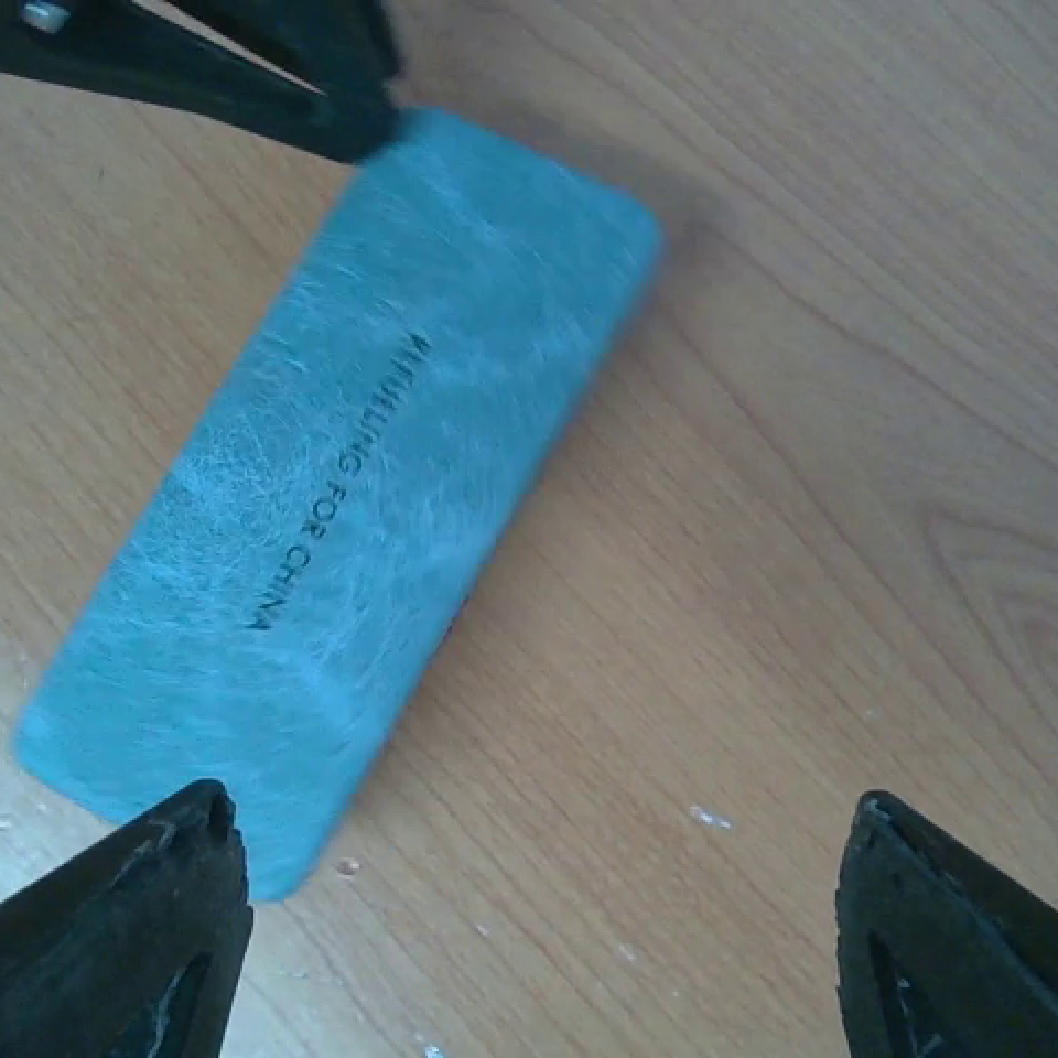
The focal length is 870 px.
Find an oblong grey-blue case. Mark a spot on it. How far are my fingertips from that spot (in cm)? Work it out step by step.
Where the fingertips would meet: pixel (543, 818), depth ~ 9.6 cm
Oblong grey-blue case: pixel (250, 649), depth ~ 16.5 cm
Ahead = object depth - fingertip depth = 16.5 - 9.6 = 6.9 cm
Right of the fingertips ~ -5.5 cm
Down from the fingertips ~ -0.9 cm
Distance = sqrt(ahead**2 + right**2 + down**2) = sqrt(6.9**2 + (-5.5)**2 + (-0.9)**2) = 8.9 cm
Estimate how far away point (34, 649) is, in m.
0.20
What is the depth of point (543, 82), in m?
0.21
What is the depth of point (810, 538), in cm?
20.4
